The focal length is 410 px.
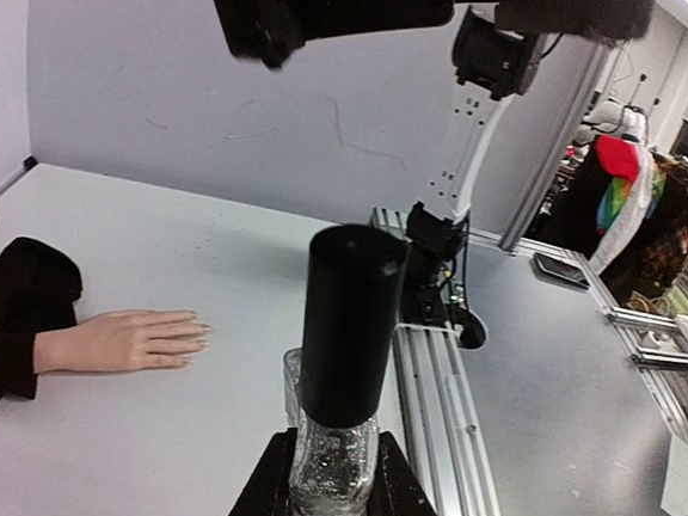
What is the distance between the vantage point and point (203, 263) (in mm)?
578

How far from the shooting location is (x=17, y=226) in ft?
1.660

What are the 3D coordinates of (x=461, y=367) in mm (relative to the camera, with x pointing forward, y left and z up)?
(535, -163, -152)

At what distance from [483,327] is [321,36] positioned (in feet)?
1.917

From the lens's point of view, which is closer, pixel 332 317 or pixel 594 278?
pixel 332 317

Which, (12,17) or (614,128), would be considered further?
(614,128)

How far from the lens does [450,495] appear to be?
0.378 metres

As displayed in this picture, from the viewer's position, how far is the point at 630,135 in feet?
5.084

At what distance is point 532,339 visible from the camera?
2.050 feet

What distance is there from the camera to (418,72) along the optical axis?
64.3cm

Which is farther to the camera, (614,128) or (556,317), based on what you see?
(614,128)

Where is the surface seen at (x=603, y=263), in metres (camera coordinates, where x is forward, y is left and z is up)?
(1.260, -0.932, -0.029)

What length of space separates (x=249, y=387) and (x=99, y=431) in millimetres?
175

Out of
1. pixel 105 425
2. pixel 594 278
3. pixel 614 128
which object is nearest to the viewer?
pixel 105 425

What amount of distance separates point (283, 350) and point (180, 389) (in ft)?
0.454

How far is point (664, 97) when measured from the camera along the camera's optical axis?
12.629 feet

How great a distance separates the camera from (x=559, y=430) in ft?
1.577

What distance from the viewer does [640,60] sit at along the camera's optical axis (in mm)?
3596

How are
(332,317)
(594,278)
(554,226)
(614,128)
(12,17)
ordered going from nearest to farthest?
(332,317) → (12,17) → (594,278) → (554,226) → (614,128)

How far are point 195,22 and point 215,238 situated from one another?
369 millimetres

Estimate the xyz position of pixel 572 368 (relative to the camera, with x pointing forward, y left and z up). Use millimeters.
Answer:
(591, -381, -188)

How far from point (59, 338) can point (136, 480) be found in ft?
0.565

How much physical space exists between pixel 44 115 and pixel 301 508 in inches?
34.65
